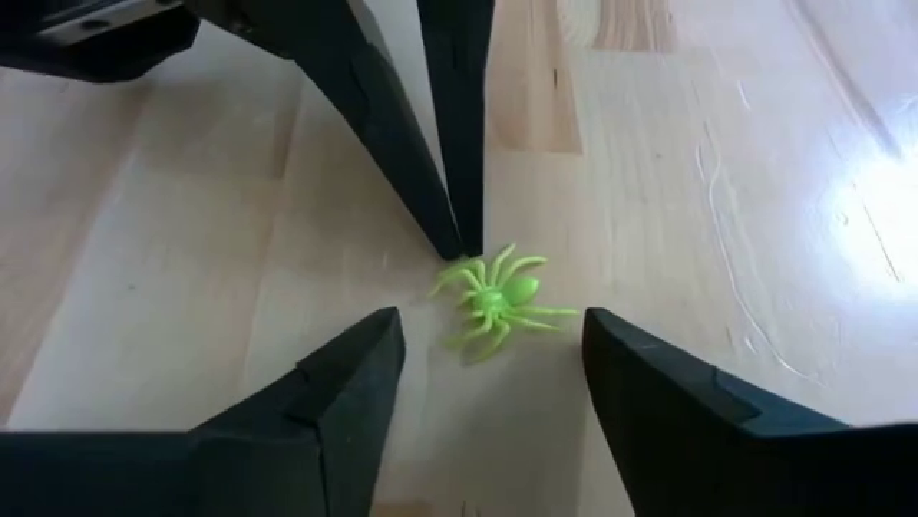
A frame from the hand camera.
Question: you need to point at the small yellow-green plastic spider - up or down in your camera picture?
Answer: up

Question: How far away from the viewer does the small yellow-green plastic spider sit?
Answer: 10.5cm

